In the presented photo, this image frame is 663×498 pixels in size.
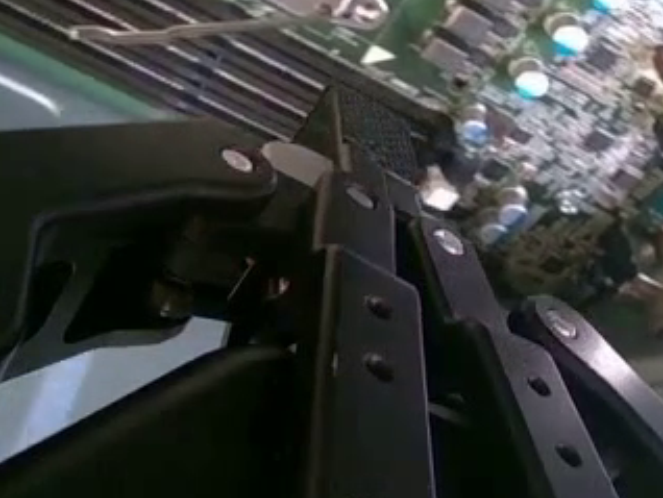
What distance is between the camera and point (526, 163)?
23.3 cm

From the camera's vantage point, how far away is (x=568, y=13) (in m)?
0.199

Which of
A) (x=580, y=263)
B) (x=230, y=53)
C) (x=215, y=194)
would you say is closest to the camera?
(x=215, y=194)

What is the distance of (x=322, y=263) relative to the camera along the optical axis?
98 millimetres

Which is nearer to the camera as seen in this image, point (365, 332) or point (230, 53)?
point (365, 332)

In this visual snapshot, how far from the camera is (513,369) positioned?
9.5cm

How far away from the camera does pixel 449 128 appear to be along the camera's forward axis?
22.1 cm

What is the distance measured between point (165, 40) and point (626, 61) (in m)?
0.120

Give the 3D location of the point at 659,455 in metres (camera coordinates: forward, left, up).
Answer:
(0.102, -0.040, -0.025)

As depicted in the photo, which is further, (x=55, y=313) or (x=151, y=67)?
(x=151, y=67)

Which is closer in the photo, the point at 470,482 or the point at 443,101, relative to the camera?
the point at 470,482

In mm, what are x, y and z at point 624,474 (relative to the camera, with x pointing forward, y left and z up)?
(105, -36, -28)

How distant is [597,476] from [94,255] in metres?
0.059

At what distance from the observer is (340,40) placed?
21.1 cm

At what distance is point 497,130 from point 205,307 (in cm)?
13.8

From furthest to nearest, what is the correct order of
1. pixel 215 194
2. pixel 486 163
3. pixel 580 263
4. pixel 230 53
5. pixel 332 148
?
pixel 580 263 > pixel 486 163 > pixel 230 53 > pixel 332 148 > pixel 215 194

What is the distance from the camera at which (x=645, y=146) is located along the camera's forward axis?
22.7 cm

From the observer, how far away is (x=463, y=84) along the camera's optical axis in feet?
0.711

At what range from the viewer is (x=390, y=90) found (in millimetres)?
220

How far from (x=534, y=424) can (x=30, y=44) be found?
179 millimetres

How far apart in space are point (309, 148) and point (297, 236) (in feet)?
0.125

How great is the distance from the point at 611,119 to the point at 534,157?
2.3 cm

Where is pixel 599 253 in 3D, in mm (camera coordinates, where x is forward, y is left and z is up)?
(252, -81, -1)
